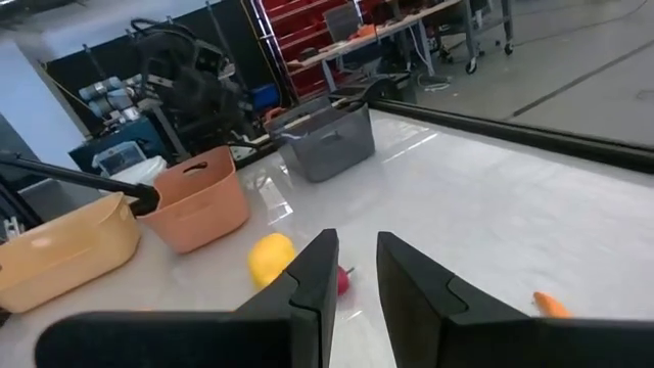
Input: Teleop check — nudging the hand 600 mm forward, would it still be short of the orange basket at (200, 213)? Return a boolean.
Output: False
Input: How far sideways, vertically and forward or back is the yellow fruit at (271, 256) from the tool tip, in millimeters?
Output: 64 mm left, 115 mm down, 174 mm forward
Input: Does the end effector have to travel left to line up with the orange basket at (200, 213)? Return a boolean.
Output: True
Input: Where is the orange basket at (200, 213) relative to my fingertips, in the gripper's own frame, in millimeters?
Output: 181 mm left, 132 mm down, 306 mm forward
